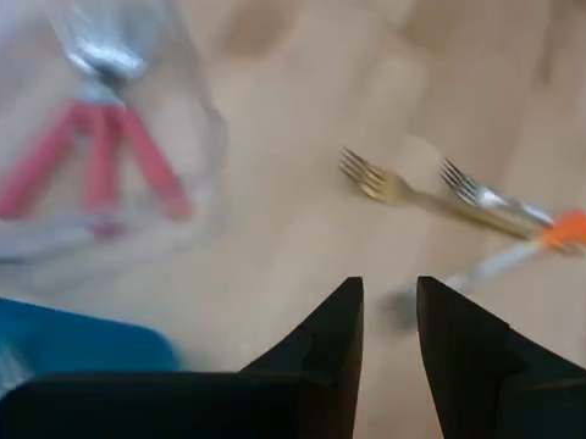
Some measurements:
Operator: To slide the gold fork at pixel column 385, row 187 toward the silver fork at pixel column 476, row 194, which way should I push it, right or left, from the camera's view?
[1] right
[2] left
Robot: [1] right
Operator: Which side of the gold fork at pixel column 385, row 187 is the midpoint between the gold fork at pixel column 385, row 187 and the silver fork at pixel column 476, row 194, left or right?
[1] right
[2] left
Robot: [1] right
